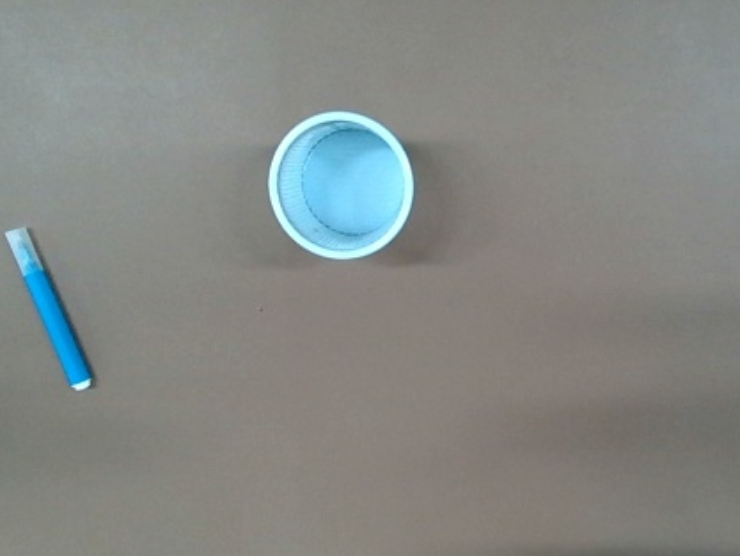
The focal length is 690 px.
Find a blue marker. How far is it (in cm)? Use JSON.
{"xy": [48, 306], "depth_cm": 53.3}
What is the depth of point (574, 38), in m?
0.498
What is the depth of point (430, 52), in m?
0.499
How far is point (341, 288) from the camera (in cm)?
54.2
